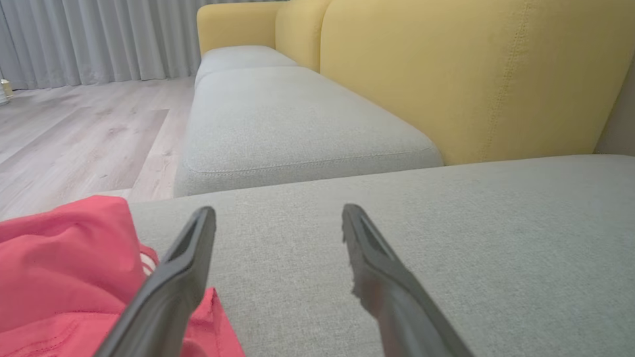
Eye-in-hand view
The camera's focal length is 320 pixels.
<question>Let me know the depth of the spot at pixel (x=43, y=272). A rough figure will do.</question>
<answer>15 cm</answer>
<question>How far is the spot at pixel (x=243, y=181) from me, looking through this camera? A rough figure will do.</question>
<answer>58 cm</answer>
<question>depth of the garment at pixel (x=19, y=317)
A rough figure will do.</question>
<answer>13 cm</answer>
